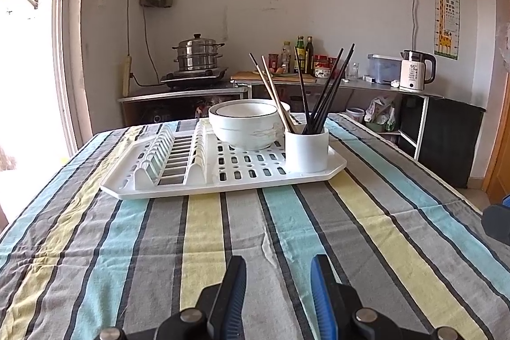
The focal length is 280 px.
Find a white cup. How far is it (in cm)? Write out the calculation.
Pixel: (306, 152)
Edge pixels: (285, 151), (327, 151)
Size in the image = 327 − 285 = 42 px
True size ≈ 6.4 cm
Depth = focal length × true size / size in the image = 280 × 6.4 / 42 = 42.7 cm
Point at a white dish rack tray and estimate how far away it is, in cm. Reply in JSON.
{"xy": [168, 164], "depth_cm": 45.2}
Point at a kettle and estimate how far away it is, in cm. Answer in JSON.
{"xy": [413, 70], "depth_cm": 125.6}
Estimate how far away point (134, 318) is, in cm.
19.2
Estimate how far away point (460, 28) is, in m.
1.454
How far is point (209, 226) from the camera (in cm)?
31.2
